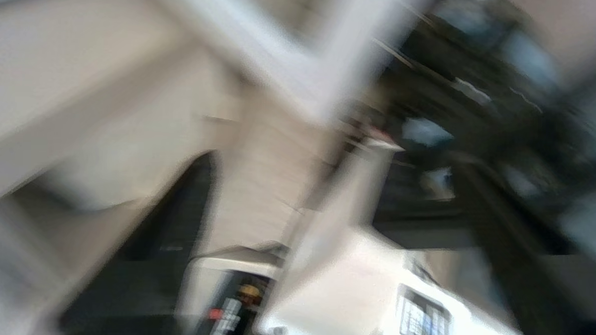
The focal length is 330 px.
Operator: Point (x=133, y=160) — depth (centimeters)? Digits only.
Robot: 76.3
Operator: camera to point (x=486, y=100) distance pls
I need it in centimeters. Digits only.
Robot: 50.9
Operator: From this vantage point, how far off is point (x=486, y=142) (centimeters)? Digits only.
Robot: 55.1
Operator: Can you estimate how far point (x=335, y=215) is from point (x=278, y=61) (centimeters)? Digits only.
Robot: 20.9
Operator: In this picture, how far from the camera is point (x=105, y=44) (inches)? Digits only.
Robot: 17.1
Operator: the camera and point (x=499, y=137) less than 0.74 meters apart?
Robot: Yes.
